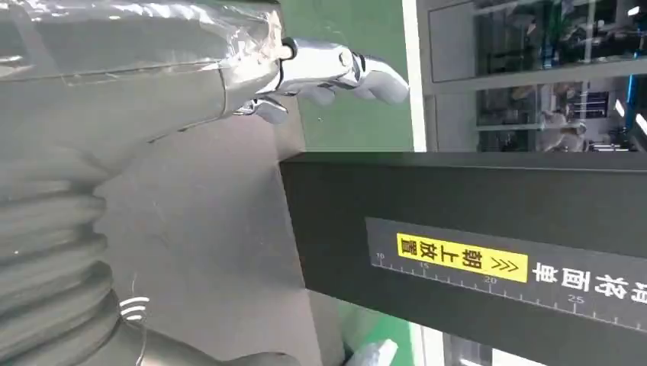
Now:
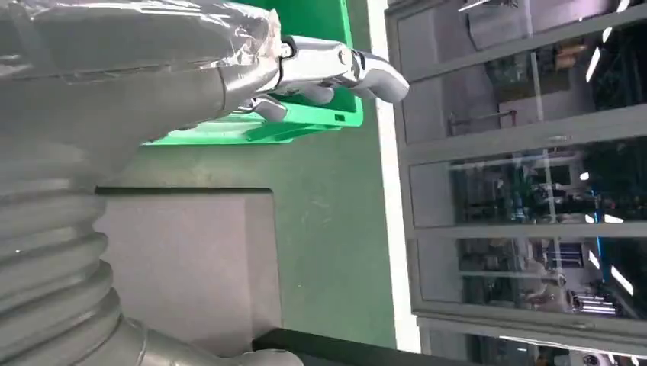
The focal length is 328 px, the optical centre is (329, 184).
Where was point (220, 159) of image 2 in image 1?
out of view
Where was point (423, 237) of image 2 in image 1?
[441, 93]
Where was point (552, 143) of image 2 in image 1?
out of view
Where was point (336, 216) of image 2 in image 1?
[353, 45]
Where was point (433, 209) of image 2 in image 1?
[453, 62]
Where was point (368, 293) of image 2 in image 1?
[389, 131]
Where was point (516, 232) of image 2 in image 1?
[542, 81]
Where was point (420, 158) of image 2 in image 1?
[441, 1]
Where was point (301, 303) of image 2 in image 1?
[324, 133]
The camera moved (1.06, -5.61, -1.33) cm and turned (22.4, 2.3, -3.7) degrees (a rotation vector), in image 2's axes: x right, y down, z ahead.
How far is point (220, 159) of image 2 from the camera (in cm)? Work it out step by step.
Same point in image 1: out of view, so can't triangulate
Estimated depth ~ 34.5 cm
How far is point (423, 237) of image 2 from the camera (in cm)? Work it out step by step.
Same point in image 1: (441, 93)
Lens distortion: small
With the camera's turn undone = (441, 93) rotated by (-22.4, -2.3, 3.7) degrees = (425, 231)
Parallax in y = 231 - 237 = -6 px, too small to triangulate
Estimated depth ~ 251.5 cm
